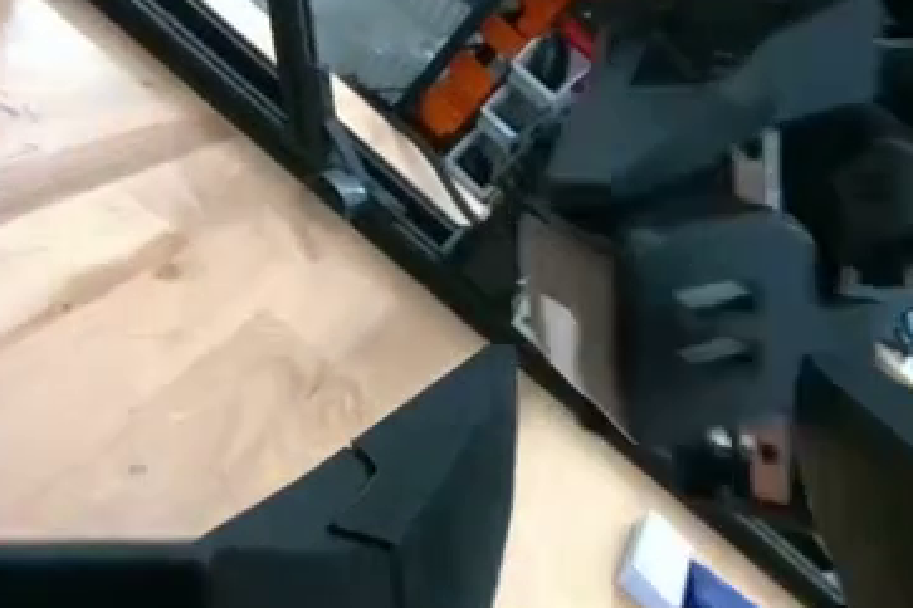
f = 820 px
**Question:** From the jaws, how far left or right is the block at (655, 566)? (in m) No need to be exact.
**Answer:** right 0.03 m

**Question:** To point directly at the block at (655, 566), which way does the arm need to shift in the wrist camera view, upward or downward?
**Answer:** down

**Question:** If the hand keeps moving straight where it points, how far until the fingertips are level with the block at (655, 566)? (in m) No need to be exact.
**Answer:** 0.26 m

